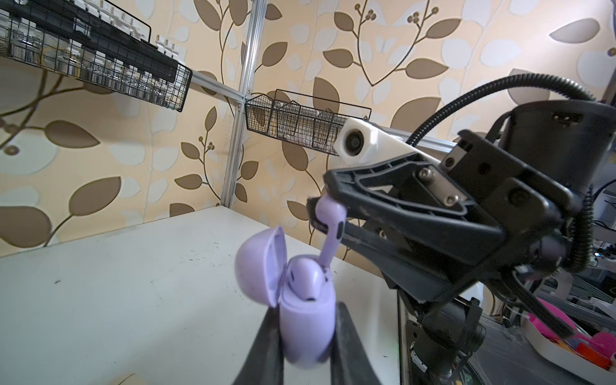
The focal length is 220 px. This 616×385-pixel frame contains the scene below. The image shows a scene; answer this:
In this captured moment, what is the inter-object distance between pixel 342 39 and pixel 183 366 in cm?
85.3

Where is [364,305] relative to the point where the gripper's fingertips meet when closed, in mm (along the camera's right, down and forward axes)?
(140, 207, 428)

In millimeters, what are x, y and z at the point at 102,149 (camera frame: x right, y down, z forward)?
(-479, -94, 500)

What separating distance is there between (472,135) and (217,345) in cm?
41.1

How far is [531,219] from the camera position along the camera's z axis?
0.09m

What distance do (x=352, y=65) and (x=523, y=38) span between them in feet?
1.41

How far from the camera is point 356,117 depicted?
2.252ft

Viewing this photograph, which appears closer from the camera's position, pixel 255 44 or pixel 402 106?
pixel 402 106

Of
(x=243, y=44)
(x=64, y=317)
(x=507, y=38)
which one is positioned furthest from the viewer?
(x=243, y=44)

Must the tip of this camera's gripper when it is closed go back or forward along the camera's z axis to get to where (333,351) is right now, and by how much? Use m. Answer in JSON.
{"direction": "back", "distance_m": 0.019}

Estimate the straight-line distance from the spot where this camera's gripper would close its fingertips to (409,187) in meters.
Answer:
0.09

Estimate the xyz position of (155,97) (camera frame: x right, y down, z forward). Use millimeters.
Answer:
(-300, -174, 423)

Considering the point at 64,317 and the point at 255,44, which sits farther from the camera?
the point at 255,44

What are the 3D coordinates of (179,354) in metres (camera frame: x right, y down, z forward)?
(-0.188, 0.221, 0.313)

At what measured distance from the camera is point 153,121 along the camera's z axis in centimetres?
58.4

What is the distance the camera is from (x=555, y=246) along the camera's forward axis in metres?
0.15

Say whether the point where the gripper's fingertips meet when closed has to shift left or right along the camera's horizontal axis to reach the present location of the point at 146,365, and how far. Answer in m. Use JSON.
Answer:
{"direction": "left", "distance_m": 0.216}

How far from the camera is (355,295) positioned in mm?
551

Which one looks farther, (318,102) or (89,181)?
(318,102)

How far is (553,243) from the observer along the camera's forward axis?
0.15 metres

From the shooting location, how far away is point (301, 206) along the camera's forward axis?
32.47 inches

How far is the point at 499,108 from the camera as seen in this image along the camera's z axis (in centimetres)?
57.2

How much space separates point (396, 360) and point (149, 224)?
68.6 centimetres

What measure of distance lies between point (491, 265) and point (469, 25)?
74.2cm

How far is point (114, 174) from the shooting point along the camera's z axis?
0.54 metres

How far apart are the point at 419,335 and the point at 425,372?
51 mm

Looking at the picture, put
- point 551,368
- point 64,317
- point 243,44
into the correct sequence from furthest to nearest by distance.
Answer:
point 243,44 > point 551,368 > point 64,317
